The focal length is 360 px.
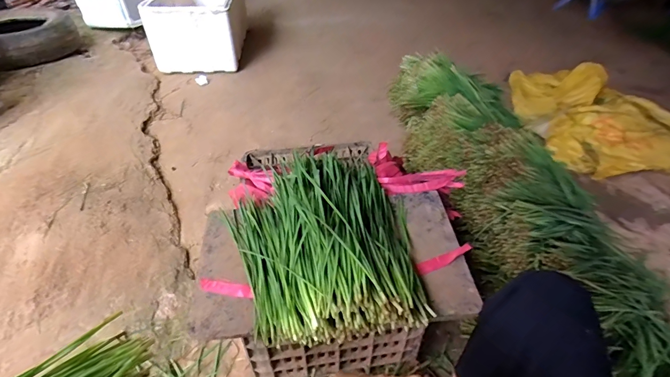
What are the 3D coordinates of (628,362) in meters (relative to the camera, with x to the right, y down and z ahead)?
(0.546, 0.324, 0.675)

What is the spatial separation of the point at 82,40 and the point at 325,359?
1964mm

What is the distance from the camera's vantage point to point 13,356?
71.5 centimetres

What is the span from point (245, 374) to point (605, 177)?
1245 millimetres

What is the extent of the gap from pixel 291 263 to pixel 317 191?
13.6 cm

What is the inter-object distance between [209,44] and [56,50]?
2.481 feet

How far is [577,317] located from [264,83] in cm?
155.3

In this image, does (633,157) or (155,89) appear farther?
(155,89)

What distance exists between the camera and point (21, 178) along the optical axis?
1062 mm

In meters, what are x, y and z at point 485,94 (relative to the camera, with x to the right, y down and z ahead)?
(0.524, -0.327, 1.265)

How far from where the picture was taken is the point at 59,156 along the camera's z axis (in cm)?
115.0

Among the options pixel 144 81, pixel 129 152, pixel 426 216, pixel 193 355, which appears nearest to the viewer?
pixel 426 216

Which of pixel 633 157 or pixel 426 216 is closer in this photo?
pixel 426 216

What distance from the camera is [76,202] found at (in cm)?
101.8

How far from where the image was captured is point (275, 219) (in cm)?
66.3

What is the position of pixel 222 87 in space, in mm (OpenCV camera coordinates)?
(-517, -463, 1669)

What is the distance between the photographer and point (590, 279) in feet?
2.18

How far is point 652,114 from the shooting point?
1451 mm

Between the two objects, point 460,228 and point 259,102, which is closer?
point 460,228

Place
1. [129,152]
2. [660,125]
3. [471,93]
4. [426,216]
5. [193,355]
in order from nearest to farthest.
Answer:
1. [426,216]
2. [193,355]
3. [471,93]
4. [129,152]
5. [660,125]

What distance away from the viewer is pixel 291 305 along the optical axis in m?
0.51

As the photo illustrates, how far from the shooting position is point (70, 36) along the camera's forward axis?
175.0 centimetres

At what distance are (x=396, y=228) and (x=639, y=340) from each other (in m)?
0.51
